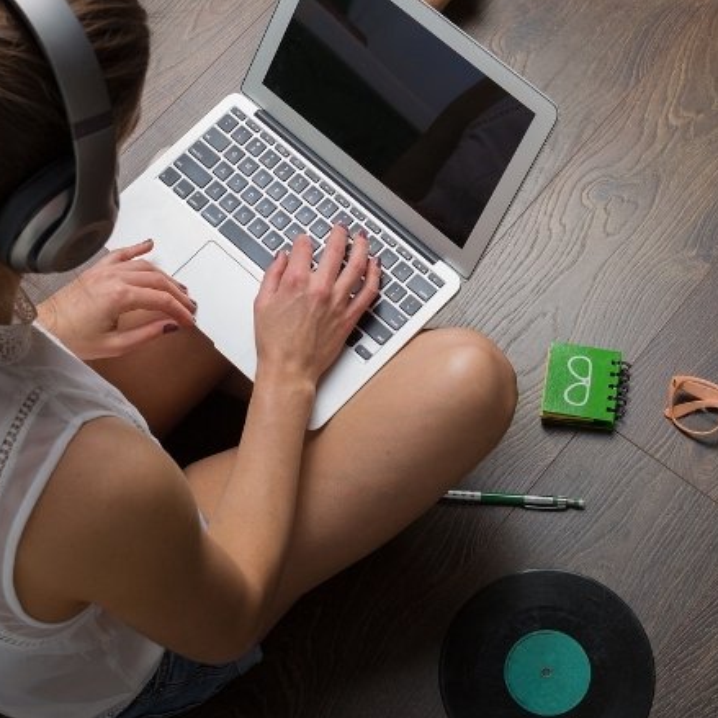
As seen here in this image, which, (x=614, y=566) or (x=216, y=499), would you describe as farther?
(x=614, y=566)

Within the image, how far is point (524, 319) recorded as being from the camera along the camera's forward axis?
5.02 ft

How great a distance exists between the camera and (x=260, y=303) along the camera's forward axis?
3.97 ft

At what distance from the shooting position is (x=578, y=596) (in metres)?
1.44

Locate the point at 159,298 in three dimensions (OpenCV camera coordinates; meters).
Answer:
(-0.19, -0.06, 1.21)

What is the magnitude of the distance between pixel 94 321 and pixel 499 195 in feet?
1.32

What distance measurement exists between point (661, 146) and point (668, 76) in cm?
9

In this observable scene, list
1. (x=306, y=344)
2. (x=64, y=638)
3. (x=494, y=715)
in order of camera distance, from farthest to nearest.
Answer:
(x=494, y=715)
(x=306, y=344)
(x=64, y=638)

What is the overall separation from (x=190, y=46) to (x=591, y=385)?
0.66 m

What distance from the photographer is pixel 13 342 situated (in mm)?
862

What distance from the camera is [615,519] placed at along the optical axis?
1.47 m

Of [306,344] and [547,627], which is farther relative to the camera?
[547,627]

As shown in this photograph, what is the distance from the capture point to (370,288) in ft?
4.06

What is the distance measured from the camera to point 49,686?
1072 mm

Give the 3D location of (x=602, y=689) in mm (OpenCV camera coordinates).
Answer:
(263, 357, 1415)

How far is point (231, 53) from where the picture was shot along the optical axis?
162 centimetres

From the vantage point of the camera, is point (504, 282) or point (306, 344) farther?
point (504, 282)

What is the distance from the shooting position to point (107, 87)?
28.6 inches

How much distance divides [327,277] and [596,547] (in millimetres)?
481

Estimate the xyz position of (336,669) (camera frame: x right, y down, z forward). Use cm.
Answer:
(-3, 34, 144)

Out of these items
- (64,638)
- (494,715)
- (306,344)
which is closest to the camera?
(64,638)

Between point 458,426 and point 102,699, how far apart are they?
0.41 metres

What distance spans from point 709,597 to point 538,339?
345 millimetres
